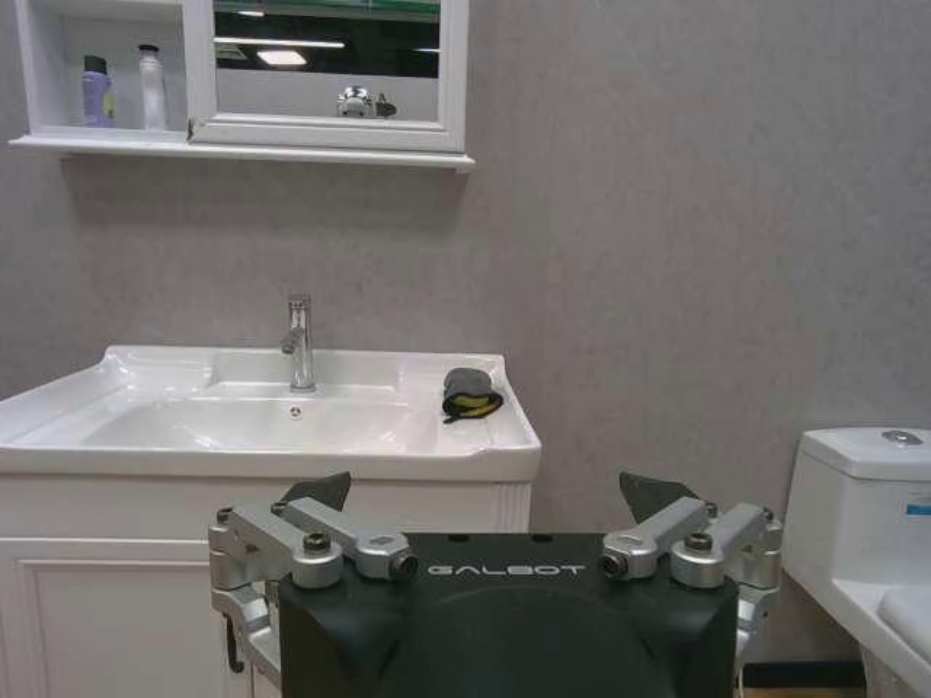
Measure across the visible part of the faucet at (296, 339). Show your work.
Real span: about 19.0 cm
Opposite edges: (294, 294), (299, 391)
Span in pixels = sqrt((299 - 294)^2 + (391 - 294)^2) = 97 px
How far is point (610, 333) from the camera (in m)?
1.176
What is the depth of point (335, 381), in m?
1.142
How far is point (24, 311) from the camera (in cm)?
111.6
